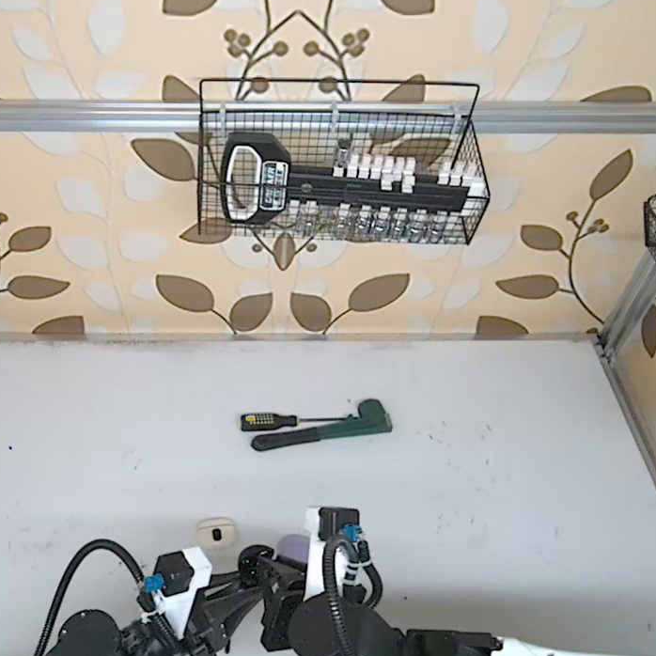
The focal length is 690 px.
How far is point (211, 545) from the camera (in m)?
0.958
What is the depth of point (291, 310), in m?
1.225
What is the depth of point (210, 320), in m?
1.235
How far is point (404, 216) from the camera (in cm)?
88.6
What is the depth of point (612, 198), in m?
1.036
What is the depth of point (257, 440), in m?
1.072
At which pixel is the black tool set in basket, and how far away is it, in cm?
(371, 191), 83.8 cm
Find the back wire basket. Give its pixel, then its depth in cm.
(388, 179), 82.6 cm
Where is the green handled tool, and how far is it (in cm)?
(371, 417), 110.4 cm
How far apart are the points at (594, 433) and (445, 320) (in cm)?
30.8
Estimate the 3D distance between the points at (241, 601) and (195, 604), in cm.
7.4
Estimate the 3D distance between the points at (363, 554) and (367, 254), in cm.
65.2
